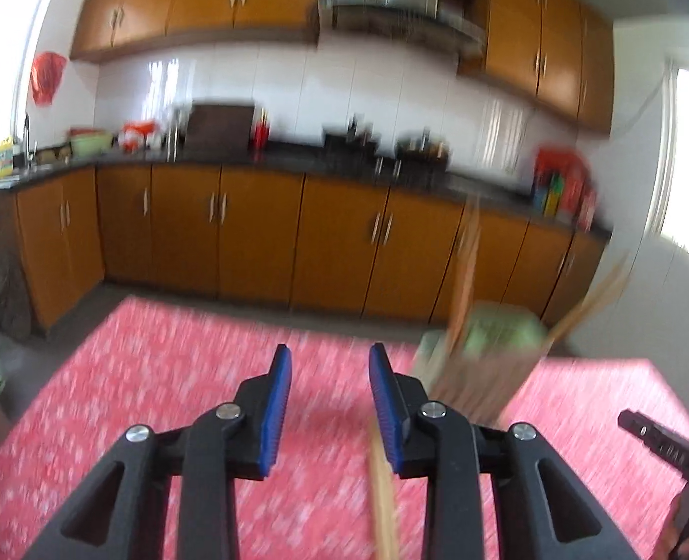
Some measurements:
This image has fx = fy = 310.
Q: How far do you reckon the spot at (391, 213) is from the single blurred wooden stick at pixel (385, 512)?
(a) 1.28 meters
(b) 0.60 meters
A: a
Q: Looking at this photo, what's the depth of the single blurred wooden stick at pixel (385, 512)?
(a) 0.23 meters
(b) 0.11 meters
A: a
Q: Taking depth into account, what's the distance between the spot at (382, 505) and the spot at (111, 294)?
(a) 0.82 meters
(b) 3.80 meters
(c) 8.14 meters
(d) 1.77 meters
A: d
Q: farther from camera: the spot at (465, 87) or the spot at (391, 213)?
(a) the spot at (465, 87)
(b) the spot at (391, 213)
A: a
